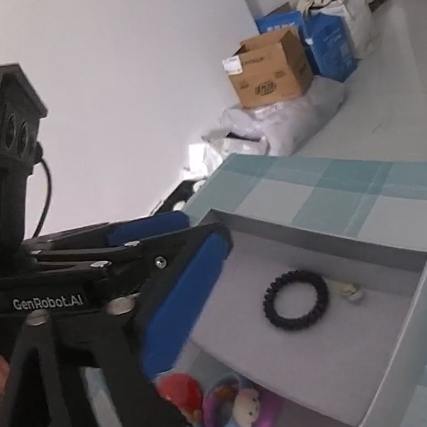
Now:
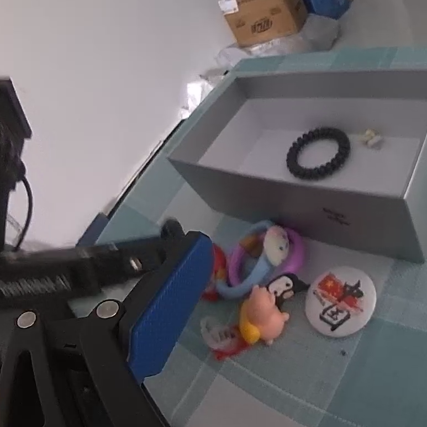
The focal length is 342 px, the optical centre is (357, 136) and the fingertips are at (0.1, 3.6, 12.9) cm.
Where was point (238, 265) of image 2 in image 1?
[213, 411]
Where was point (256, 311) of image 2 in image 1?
out of view
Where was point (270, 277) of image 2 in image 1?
out of view
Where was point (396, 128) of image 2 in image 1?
[379, 285]
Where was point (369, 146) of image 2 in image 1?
[349, 301]
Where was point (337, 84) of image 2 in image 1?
[316, 241]
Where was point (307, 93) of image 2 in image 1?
[285, 240]
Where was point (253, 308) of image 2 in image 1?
out of view
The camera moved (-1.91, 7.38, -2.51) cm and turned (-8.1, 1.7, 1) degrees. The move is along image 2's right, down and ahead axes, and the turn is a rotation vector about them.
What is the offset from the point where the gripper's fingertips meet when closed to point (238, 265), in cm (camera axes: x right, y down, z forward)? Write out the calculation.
Same point in image 1: (213, 411)
Lens distortion: too large to triangulate
Depth: about 19.7 cm
Right of the camera: about -7.6 cm
Down from the camera: about 8.2 cm
Offset = (right, down, depth) - fingertips = (-7.6, 8.2, 19.7) - (0.1, 3.6, 12.9) = (-7.7, 4.6, 6.8) cm
Would closing now pinch that exact spot? no
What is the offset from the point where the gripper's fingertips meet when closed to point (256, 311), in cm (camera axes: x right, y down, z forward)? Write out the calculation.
Same point in image 1: out of view, so can't triangulate
Depth: about 15.7 cm
Right of the camera: about -5.3 cm
Down from the camera: about 9.2 cm
Offset = (right, down, depth) - fingertips = (-5.3, 9.2, 15.7) - (0.1, 3.6, 12.9) = (-5.4, 5.6, 2.8) cm
Would closing now pinch that exact spot? no
